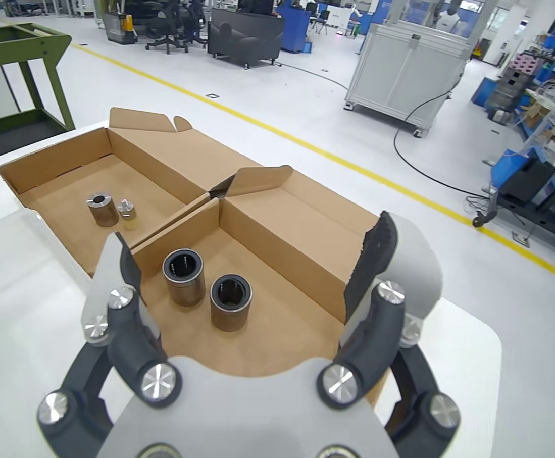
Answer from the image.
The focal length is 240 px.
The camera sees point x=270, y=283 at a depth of 16 in.
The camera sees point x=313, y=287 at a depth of 15 in.
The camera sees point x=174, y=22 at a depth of 124 in.
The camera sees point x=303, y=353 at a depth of 13 in.
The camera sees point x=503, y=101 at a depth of 143 in.
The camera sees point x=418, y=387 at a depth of 3 in.
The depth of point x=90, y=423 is 2 in.
